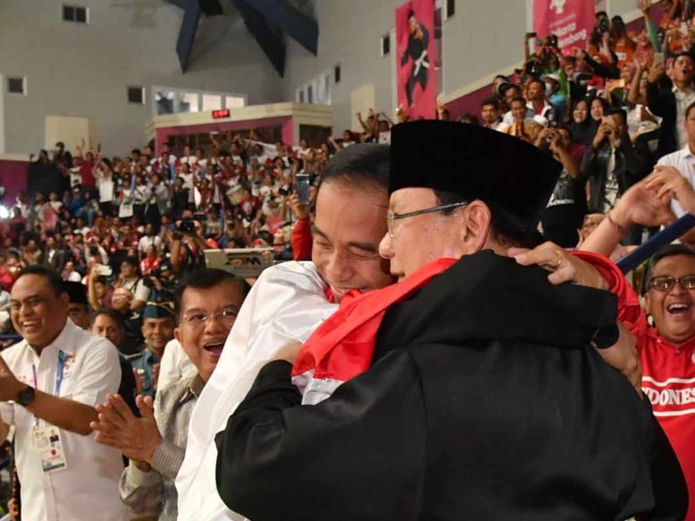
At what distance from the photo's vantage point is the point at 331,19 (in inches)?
787

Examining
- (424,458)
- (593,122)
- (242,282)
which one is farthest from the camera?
(593,122)

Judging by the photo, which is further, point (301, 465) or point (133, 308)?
point (133, 308)

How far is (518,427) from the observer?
96 centimetres

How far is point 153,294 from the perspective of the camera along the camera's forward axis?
7852 millimetres

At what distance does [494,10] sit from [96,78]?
39.8 ft

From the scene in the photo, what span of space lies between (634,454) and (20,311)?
271 centimetres

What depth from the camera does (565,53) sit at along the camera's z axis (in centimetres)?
998

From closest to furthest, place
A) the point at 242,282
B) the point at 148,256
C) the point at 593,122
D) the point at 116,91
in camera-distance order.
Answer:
1. the point at 242,282
2. the point at 593,122
3. the point at 148,256
4. the point at 116,91

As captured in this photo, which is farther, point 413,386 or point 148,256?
point 148,256

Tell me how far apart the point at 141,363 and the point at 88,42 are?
59.2 feet

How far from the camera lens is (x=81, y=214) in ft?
54.2

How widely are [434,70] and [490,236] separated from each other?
1335cm

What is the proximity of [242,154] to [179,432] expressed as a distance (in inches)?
582

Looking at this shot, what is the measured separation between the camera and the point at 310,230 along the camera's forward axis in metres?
3.99

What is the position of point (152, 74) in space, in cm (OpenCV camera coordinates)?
(-529, -503, 2191)

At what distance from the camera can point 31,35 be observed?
813 inches

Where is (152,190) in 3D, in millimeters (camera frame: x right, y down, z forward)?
(-3809, -1365, 15783)

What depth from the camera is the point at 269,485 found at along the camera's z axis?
96 centimetres

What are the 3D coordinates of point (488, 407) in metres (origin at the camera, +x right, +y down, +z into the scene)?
(0.17, 0.17, 0.96)

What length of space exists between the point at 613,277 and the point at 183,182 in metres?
15.3

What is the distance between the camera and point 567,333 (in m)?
1.01

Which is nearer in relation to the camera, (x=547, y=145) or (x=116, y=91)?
(x=547, y=145)
